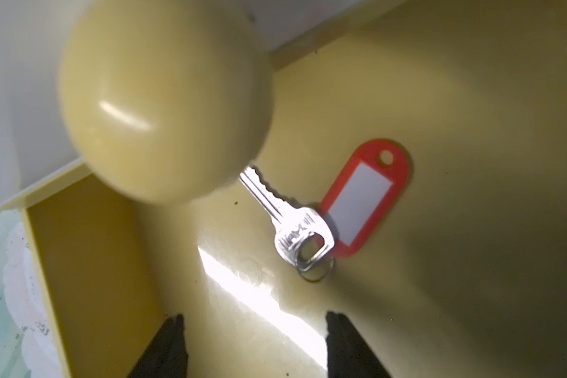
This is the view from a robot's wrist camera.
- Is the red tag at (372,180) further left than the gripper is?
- no
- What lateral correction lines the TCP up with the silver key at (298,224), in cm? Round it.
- right 2 centimeters
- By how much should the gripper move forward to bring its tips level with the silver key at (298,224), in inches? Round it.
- around 2 inches
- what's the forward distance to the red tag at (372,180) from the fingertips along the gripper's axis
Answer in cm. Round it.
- around 5 centimeters
